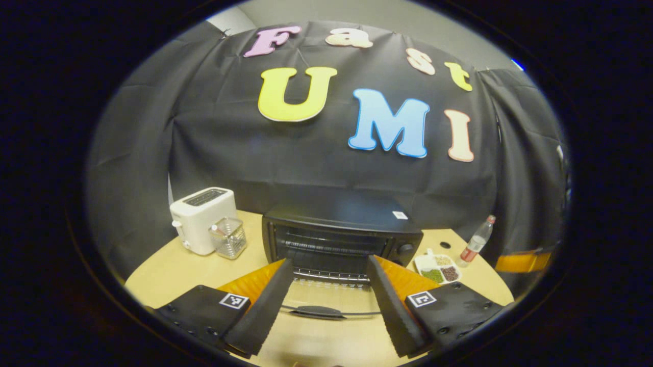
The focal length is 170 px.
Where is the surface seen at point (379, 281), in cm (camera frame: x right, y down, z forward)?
(3.9, 7.8, 9.7)

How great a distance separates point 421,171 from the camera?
654mm

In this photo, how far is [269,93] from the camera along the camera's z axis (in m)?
0.573

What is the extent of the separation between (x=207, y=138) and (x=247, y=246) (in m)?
0.606

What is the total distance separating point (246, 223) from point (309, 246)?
329mm

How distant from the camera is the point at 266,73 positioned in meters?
0.538

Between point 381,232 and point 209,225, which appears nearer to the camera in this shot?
point 381,232

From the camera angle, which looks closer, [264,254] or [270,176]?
[264,254]

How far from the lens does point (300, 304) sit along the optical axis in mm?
287

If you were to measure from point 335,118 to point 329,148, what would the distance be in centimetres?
14.6

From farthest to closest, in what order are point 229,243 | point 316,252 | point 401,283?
point 316,252, point 229,243, point 401,283

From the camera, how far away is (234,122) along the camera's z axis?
0.602 metres

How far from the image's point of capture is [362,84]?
0.562 m

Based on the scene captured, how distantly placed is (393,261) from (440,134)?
2.182 feet

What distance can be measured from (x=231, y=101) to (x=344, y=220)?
76.2 centimetres

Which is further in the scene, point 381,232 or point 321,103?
point 321,103

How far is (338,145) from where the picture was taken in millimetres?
644

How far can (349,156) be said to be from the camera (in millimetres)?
654

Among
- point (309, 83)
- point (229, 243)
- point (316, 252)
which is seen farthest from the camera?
point (309, 83)

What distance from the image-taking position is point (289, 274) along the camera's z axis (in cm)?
12.6

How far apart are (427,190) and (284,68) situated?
0.935 m

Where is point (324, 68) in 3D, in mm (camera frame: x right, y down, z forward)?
(-12, -595, 538)

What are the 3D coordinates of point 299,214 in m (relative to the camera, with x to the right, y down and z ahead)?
(-0.061, 0.068, 0.354)
